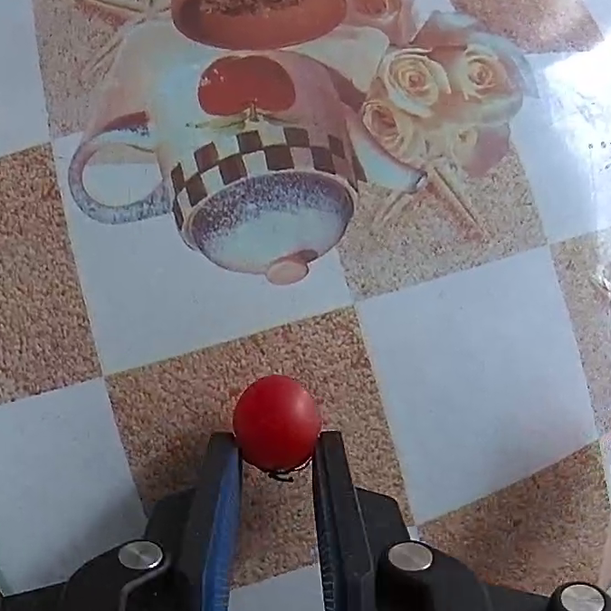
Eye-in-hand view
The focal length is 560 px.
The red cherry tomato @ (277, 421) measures 1.9cm across.
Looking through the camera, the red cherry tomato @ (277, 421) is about 11.4cm away.
